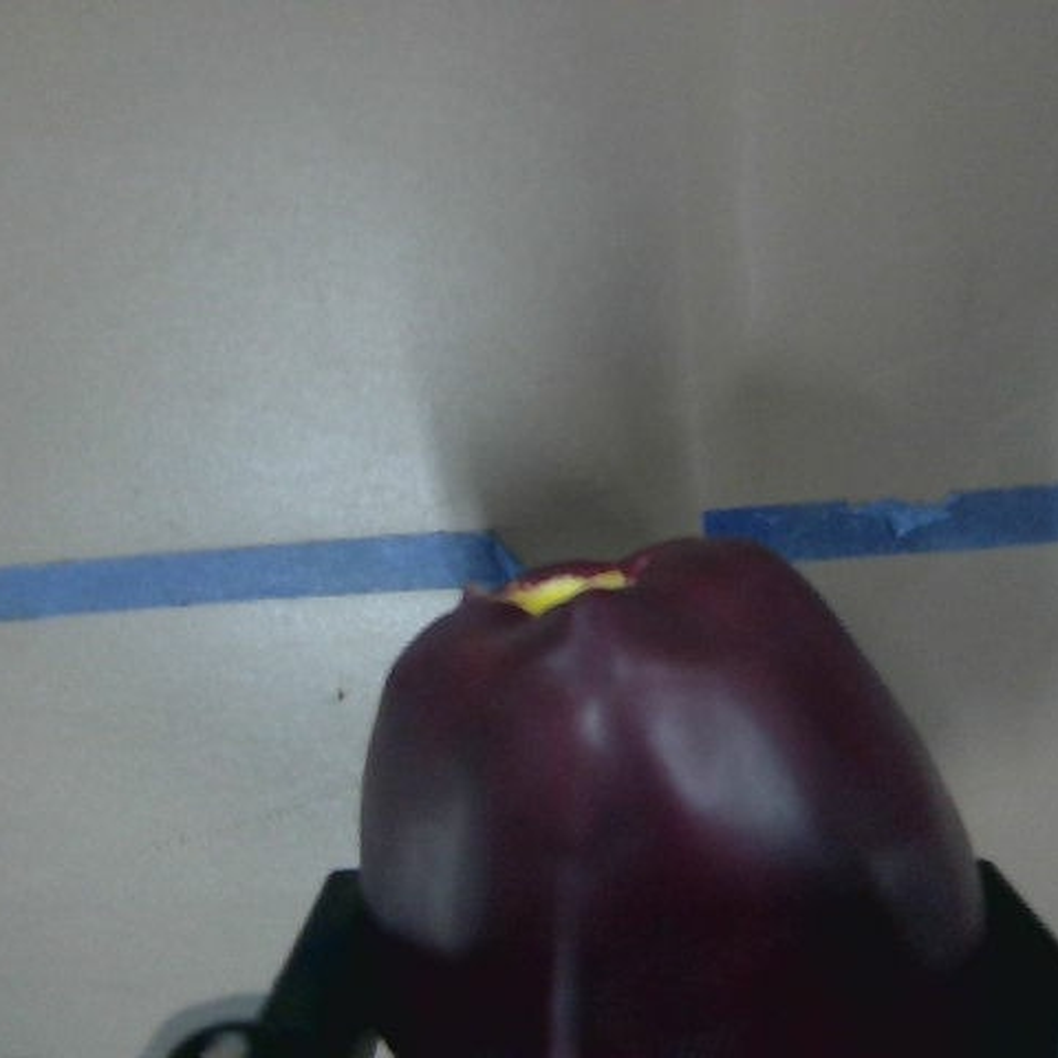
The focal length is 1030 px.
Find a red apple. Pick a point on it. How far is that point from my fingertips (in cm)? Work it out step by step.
Where the fingertips would meet: at (655, 898), depth: about 16.0 cm
Red apple: at (660, 827), depth: about 13.6 cm
Ahead = object depth - fingertip depth = 13.6 - 16.0 = -2.4 cm
Right of the fingertips: about -0.1 cm
Down from the fingertips: about -1.8 cm
Total distance = sqrt(ahead^2 + right^2 + down^2) = sqrt((-2.4)^2 + (-0.1)^2 + (-1.8)^2) = 3.0 cm
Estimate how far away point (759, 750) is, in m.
0.14
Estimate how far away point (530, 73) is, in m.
0.14
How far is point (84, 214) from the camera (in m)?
0.15
